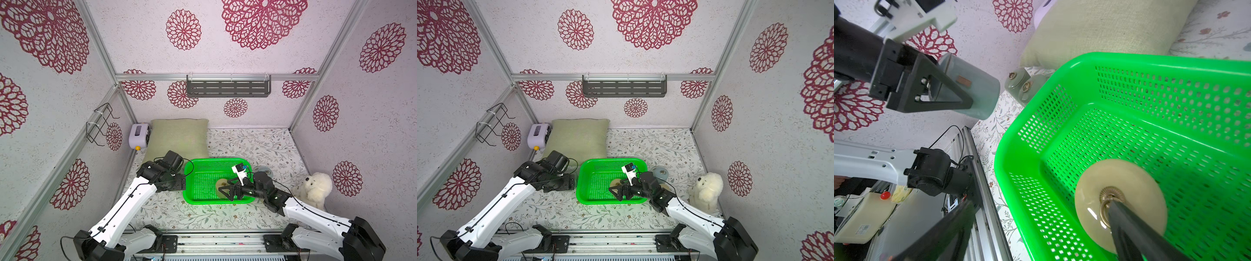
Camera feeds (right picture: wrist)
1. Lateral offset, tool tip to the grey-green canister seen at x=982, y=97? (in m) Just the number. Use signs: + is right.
-0.088
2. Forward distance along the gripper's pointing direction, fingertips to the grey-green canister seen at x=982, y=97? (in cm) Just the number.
15.0
